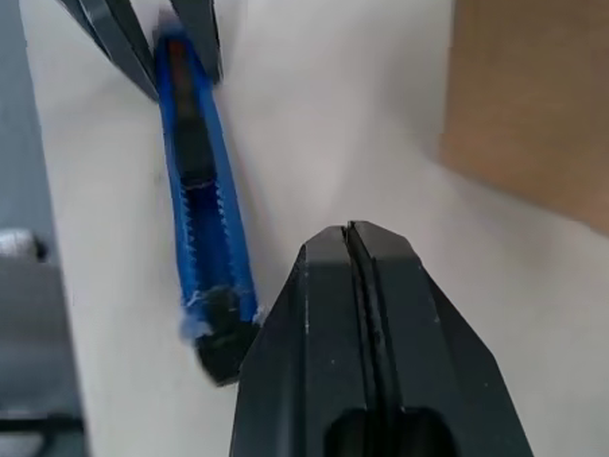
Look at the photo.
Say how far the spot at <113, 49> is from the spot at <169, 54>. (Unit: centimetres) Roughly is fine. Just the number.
2
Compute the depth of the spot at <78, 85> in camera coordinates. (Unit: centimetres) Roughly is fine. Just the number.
18
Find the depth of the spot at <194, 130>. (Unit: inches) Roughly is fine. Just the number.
6
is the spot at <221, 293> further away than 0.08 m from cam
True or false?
True
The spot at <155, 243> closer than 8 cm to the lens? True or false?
False
